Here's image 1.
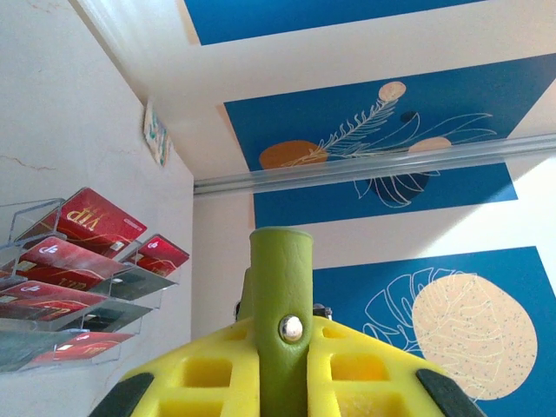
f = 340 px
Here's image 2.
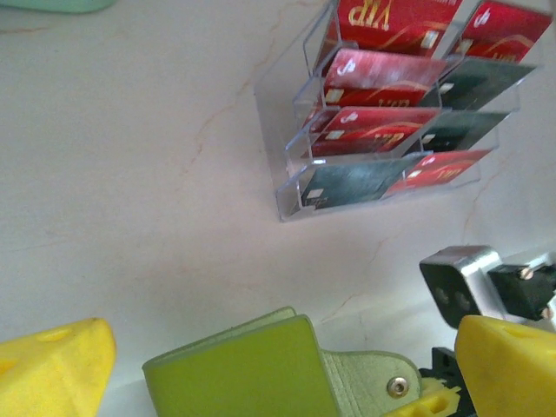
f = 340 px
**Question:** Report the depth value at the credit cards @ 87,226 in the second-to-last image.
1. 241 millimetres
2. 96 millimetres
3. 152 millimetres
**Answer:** 1.

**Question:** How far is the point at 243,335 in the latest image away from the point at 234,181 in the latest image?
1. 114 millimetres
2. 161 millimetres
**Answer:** 1.

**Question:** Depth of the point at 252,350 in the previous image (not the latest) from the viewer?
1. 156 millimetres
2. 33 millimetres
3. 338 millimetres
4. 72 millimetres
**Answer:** 4.

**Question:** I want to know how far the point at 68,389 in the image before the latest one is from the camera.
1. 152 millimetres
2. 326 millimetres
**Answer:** 2.

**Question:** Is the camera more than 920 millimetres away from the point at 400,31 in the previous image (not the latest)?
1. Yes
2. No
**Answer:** 2.

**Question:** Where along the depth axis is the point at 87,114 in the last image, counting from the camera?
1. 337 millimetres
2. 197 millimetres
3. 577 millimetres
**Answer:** 2.

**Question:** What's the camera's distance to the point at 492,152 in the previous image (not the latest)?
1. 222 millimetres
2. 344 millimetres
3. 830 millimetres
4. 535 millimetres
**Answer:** 3.

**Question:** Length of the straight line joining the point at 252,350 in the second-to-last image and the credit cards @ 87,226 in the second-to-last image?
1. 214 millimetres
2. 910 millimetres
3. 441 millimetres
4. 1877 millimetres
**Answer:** 1.

